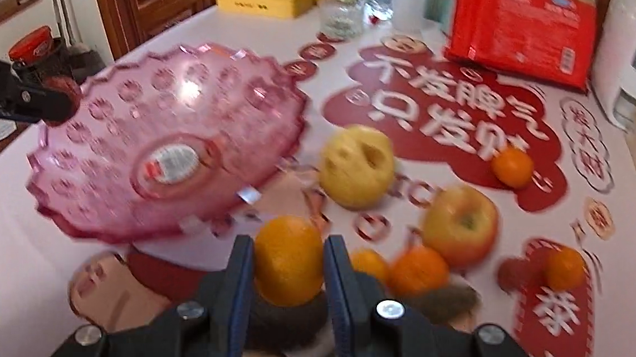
If motion from the yellow pear's position to the apple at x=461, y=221's position continued one more equal step, would it end up to the right or left of the apple?
1) right 2) left
Answer: 1
To line the yellow pear up horizontally with the apple in the image, which way should it not slide, left or right?
1) left 2) right
Answer: 1
